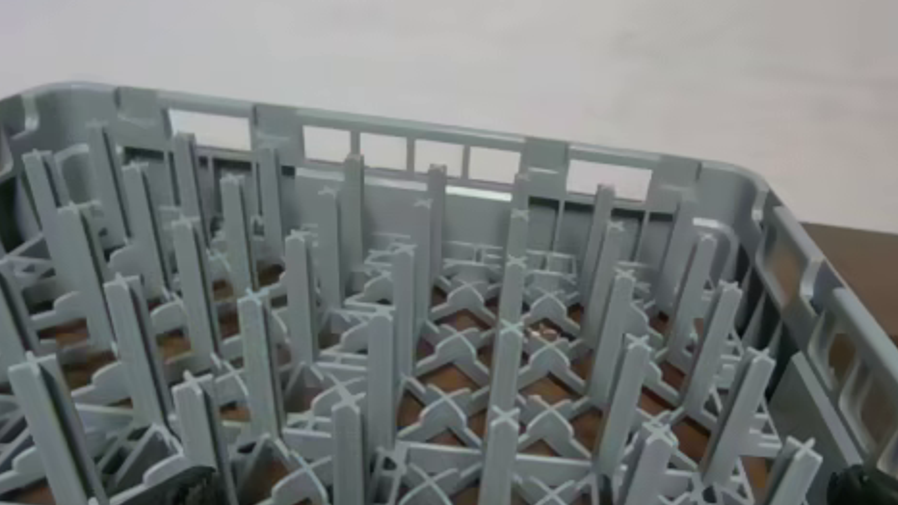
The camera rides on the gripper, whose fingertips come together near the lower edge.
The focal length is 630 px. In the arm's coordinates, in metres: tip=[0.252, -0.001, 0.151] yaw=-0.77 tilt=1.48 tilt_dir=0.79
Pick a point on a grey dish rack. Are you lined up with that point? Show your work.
Grey dish rack: at (503, 372)
Where the gripper would land, going straight down: below the image
Error right in the image ~ 0.005 m
Error up in the image ~ 0.140 m
Image right, in the arm's axes = (cos(yaw), sin(yaw)) = (cos(-0.77), sin(-0.77)) = (0.718, -0.696)
Image up, in the arm's axes = (-sin(yaw), cos(yaw)) = (0.696, 0.718)
Move = error right * image right + error up * image up = 0.005 * (0.718, -0.696) + 0.140 * (0.696, 0.718) = (0.101, 0.097) m
Goal = tip + move = (0.252, -0.001) + (0.101, 0.097) = (0.353, 0.096) m
Distance to move = sqrt(0.101**2 + 0.097**2) = 0.140 m
Lined up (within 0.02 m)? 0.140 >= 0.02, so no
